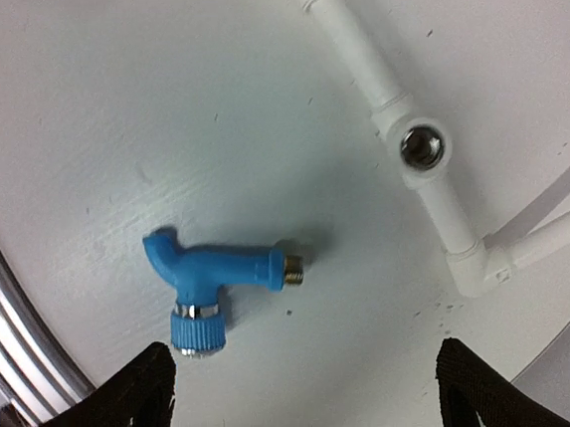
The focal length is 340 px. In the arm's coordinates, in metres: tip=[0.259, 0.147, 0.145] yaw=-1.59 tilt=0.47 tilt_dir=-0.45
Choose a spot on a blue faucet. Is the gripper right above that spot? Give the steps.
Blue faucet: at (197, 272)
Spot straight below the gripper: (268, 261)
Gap right in the picture ≈ -0.047 m
Gap up in the picture ≈ -0.008 m
Picture right, in the arm's axes = (cos(yaw), sin(yaw)) = (cos(-1.59), sin(-1.59)) = (-0.019, -1.000)
Picture up, in the arm's axes = (-sin(yaw), cos(yaw)) = (1.000, -0.019)
Move = gap right × picture right + gap up × picture up = -0.047 × (-0.019, -1.000) + (-0.008) × (1.000, -0.019) = (-0.007, 0.047) m
New position = tip + move = (0.259, 0.147) + (-0.007, 0.047) = (0.252, 0.194) m
Distance to move = √((-0.007)² + 0.047²) = 0.048 m
Lined up (within 0.02 m)? 0.048 ≥ 0.02, so no
